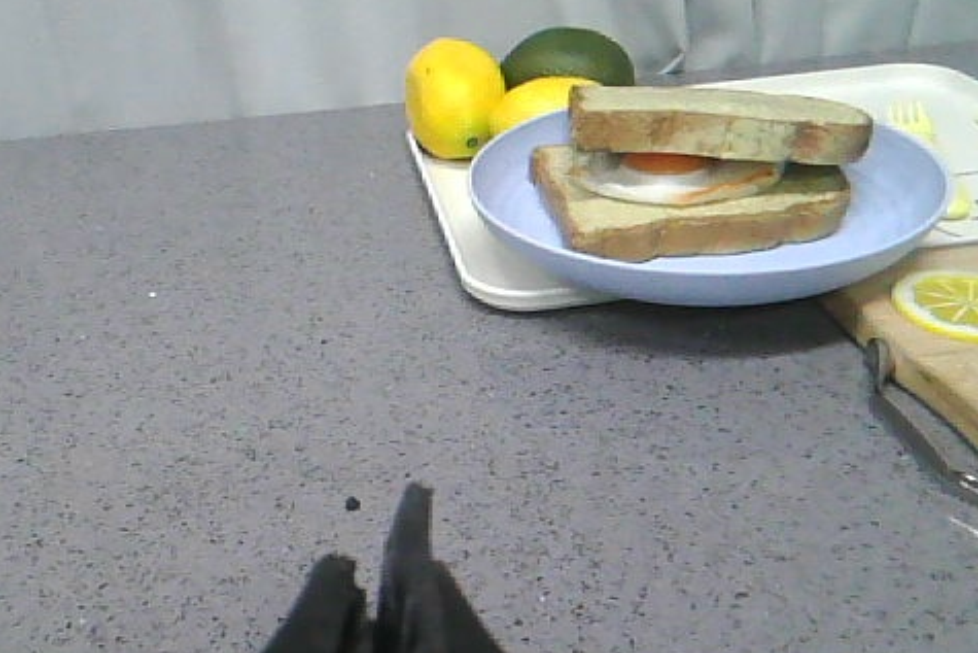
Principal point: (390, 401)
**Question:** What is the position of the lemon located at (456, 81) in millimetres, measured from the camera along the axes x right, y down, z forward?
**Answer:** (40, -196, 619)

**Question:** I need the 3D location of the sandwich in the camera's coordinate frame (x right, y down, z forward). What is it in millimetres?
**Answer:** (132, -109, 480)

